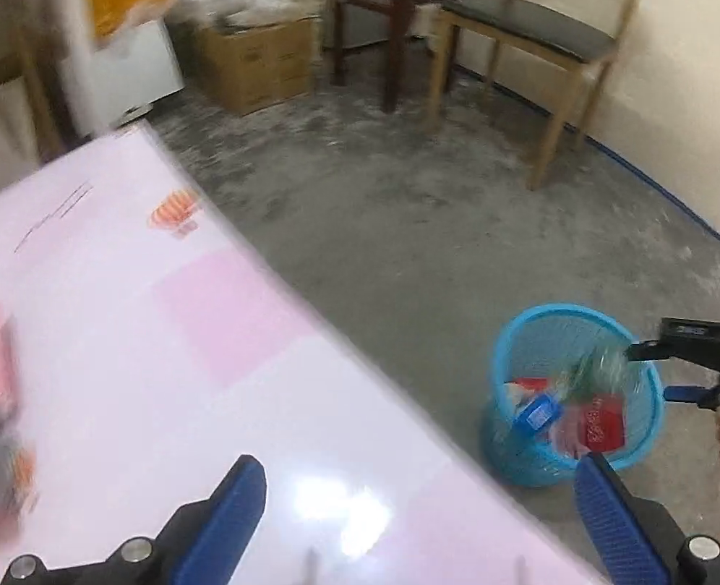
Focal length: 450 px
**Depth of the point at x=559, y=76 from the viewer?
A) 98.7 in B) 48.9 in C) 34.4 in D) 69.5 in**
B

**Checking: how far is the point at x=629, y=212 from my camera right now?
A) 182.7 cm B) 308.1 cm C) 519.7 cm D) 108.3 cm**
D

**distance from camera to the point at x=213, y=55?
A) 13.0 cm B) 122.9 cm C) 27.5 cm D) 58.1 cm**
B

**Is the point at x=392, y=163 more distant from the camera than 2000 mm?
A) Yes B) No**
B

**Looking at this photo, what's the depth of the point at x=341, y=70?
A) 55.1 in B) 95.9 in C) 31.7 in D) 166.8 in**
A

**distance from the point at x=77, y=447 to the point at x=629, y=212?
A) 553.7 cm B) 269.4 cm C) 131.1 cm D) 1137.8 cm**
C

